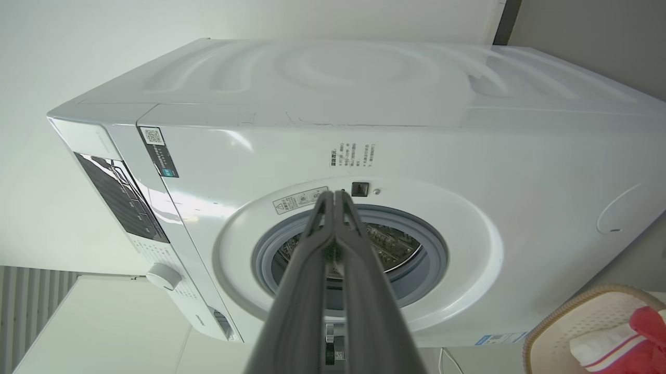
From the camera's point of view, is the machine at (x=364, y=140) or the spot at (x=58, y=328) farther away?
The spot at (x=58, y=328)
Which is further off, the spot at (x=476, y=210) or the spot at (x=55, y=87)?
The spot at (x=55, y=87)
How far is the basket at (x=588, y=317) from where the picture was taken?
15.3in
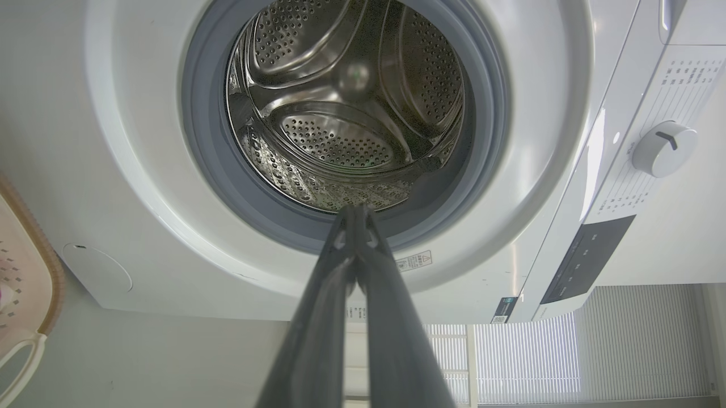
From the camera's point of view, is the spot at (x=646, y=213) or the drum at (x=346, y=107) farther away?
The drum at (x=346, y=107)
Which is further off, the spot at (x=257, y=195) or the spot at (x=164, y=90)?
The spot at (x=257, y=195)
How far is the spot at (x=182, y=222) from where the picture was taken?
14.8in
